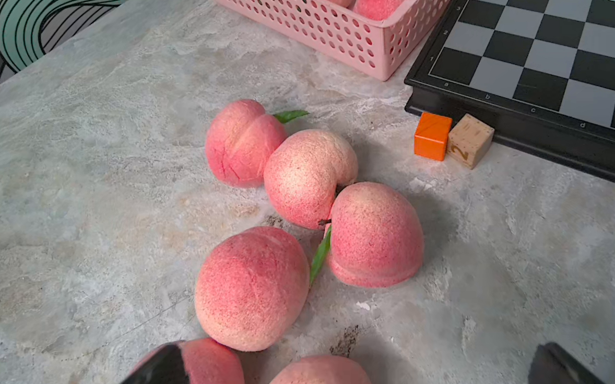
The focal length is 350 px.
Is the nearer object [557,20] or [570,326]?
[570,326]

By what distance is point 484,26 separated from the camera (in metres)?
0.336

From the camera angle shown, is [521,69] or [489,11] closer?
[521,69]

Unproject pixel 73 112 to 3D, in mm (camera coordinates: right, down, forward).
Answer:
(-291, -96, 479)

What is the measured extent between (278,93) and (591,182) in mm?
328

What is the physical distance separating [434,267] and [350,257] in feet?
0.284

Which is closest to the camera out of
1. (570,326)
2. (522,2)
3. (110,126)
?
(570,326)

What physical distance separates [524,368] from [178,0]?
0.614 m

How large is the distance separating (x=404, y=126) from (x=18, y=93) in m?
0.524

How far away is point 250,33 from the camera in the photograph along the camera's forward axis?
47.7 centimetres

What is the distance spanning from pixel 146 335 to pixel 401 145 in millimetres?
274

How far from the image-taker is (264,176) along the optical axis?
30.4cm

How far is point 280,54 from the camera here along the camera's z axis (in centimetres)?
44.5

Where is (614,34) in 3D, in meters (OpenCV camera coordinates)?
(0.297, -0.142, 0.294)

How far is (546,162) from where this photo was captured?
29.7 centimetres

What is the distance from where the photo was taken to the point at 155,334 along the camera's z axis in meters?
0.318

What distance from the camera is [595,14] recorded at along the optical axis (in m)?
0.310

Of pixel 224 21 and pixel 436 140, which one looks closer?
pixel 436 140

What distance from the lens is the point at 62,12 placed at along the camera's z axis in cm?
58.7

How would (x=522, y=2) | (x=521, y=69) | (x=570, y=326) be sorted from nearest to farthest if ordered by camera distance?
(x=570, y=326) → (x=521, y=69) → (x=522, y=2)

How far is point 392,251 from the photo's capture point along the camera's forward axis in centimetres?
23.7

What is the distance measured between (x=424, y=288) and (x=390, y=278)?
0.046 meters

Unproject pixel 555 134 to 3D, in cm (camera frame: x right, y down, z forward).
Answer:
(21.7, -4.6, 27.9)
